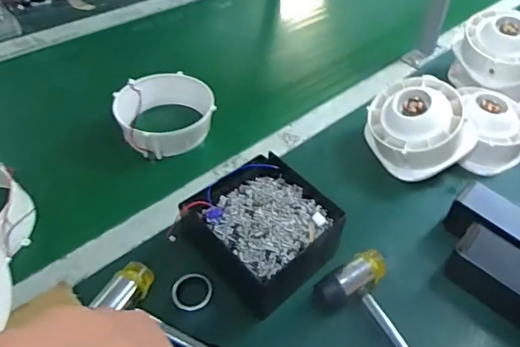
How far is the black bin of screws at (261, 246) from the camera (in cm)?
50.4
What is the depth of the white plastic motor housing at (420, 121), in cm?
64.1
